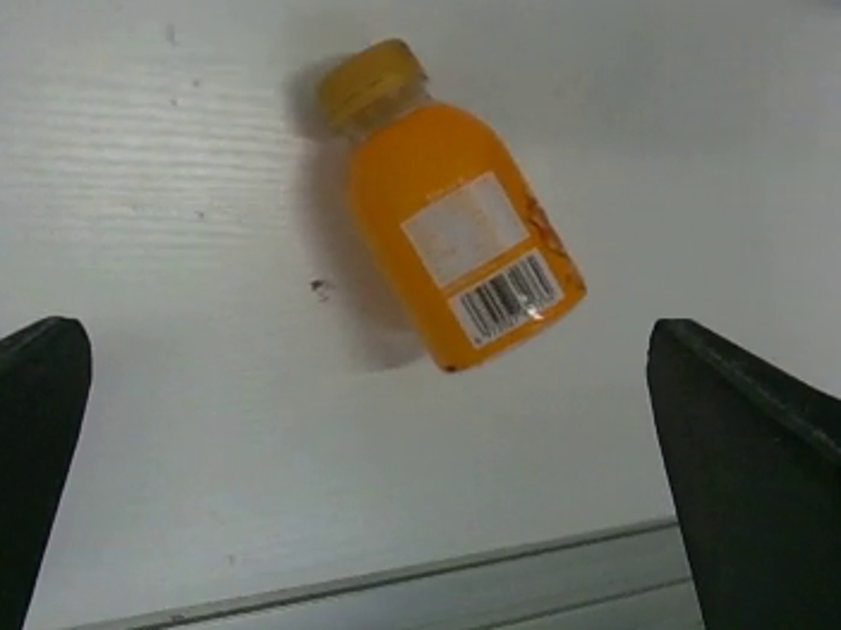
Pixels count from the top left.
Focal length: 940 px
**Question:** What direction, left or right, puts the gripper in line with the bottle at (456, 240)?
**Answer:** Right

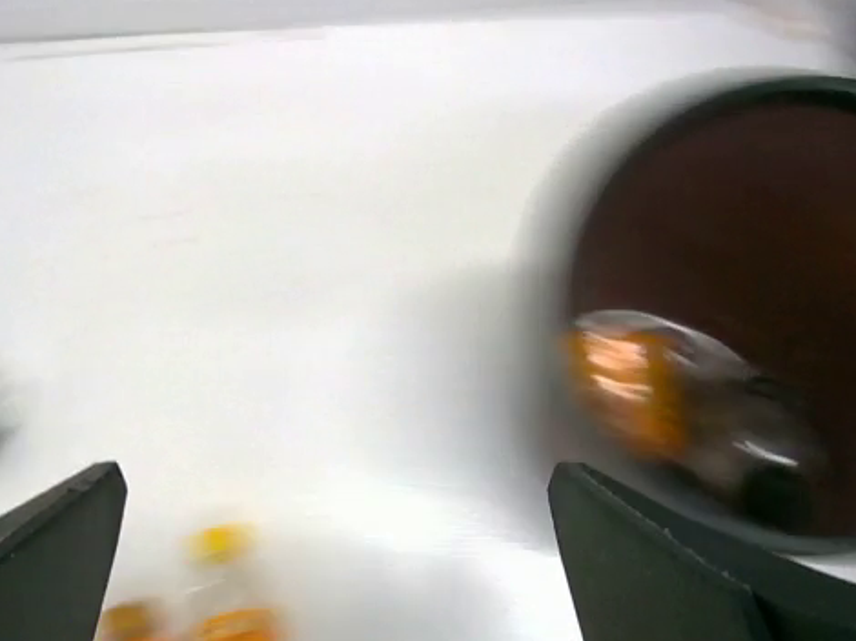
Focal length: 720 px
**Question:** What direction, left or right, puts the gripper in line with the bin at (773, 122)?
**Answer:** Right

